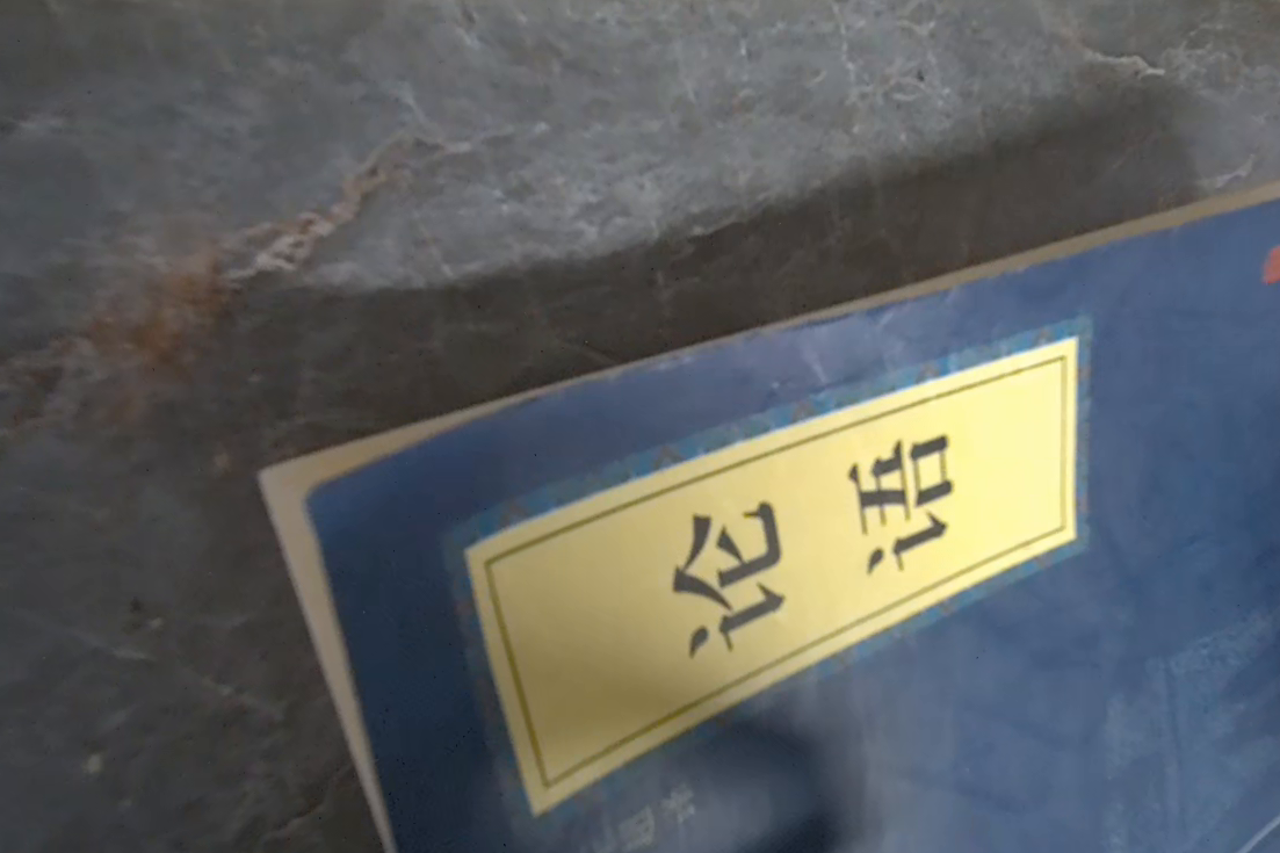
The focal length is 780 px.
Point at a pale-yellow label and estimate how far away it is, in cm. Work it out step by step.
Location: (685, 587)
Opposite edges: (751, 438), (835, 653)
Size in pixels = sqrt((835 - 751)^2 + (653 - 438)^2) = 231 px
Actual size ≈ 2.9 cm
Distance = focal length * actual size / size in pixels = 780 * 2.9 / 231 = 9.8 cm
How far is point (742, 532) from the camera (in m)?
0.092
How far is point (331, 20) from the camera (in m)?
0.095
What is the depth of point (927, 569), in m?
0.106
